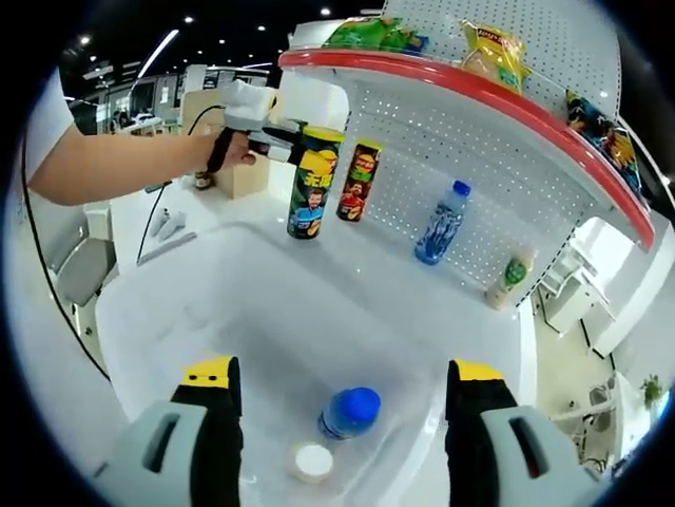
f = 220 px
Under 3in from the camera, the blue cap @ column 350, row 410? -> no
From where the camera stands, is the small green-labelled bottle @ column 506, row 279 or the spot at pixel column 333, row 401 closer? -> the spot at pixel column 333, row 401
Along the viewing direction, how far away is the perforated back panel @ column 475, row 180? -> 18.1in
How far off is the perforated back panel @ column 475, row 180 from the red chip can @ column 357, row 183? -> 11.6in
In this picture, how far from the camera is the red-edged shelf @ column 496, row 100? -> 6.4in
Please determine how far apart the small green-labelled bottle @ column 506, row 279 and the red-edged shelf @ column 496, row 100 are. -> 15.3in
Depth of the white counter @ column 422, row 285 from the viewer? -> 17.8in
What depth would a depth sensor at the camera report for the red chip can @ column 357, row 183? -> 20.2in
